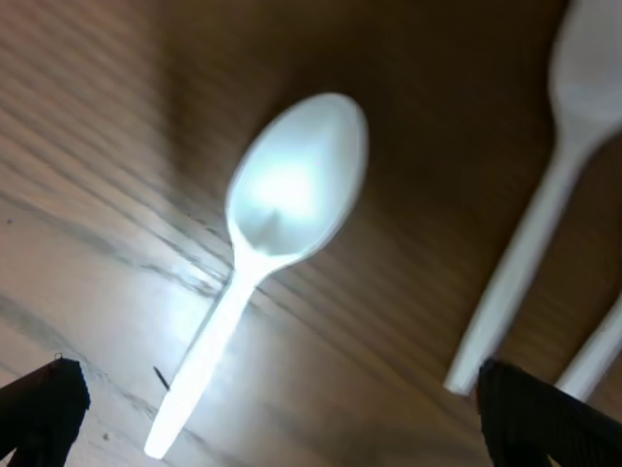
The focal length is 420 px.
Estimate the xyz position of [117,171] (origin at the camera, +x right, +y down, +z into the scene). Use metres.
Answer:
(-0.068, -0.022, 0.142)

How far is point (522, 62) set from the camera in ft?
0.474

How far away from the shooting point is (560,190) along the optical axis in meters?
0.160

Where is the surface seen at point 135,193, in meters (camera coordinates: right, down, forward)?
(-0.062, -0.014, 0.145)

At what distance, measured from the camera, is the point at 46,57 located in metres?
0.129

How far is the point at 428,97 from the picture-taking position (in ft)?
0.475

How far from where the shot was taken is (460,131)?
0.491 ft

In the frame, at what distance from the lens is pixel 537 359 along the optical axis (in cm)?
18.2

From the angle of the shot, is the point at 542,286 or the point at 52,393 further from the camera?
the point at 542,286

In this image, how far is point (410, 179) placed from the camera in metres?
0.153

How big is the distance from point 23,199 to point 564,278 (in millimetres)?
205

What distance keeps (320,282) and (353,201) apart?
33mm

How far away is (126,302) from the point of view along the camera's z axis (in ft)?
0.515

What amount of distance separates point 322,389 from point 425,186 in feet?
0.306

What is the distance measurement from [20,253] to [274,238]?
0.095 meters

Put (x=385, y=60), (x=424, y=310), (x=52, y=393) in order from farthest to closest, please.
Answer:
(x=424, y=310), (x=385, y=60), (x=52, y=393)

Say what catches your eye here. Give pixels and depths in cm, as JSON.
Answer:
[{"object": "lone white plastic spoon", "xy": [293, 188], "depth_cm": 14.5}]

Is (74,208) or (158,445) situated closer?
(74,208)
